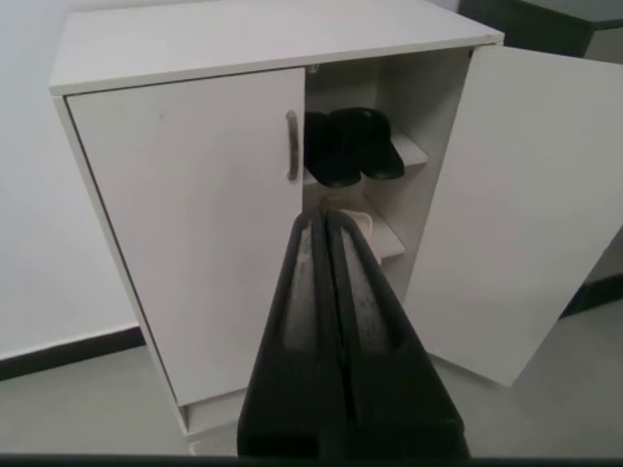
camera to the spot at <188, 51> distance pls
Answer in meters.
Roughly 0.373 m from the viewpoint.
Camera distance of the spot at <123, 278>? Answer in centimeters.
Roughly 46.2 cm.
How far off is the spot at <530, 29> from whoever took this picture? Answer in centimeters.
56.2 cm, roughly.
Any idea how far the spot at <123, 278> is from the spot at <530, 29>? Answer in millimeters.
approx 589 mm
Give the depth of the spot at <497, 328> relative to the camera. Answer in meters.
0.676 m from the camera.
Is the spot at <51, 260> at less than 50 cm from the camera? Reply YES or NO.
NO
